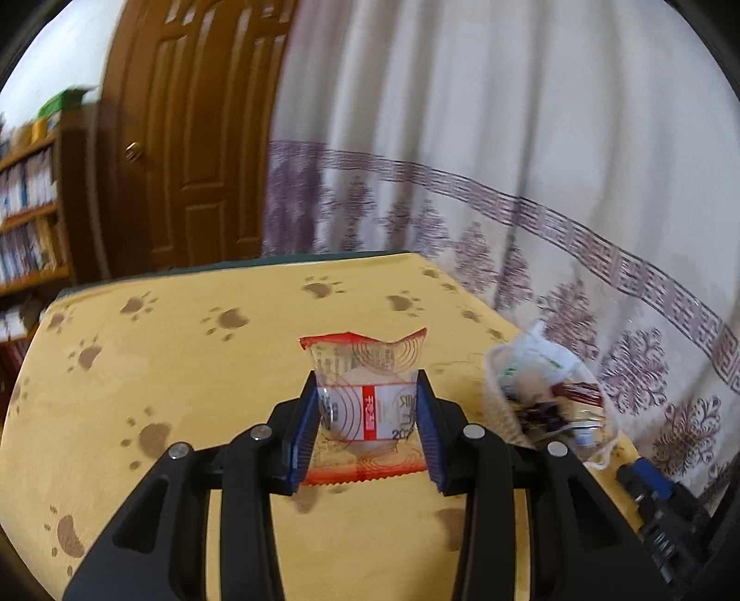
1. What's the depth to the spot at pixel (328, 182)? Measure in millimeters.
680
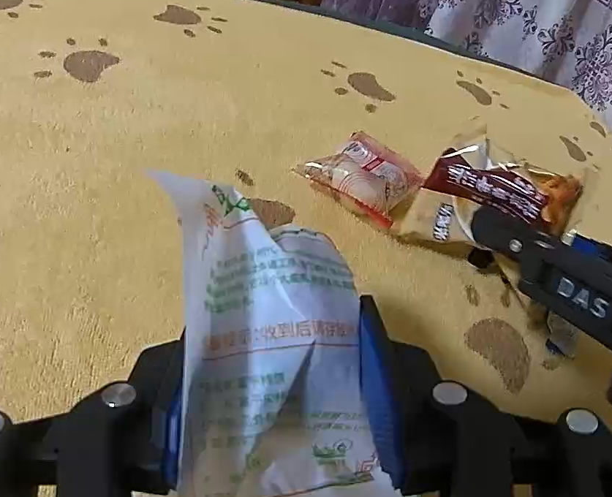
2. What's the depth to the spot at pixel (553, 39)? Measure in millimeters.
560
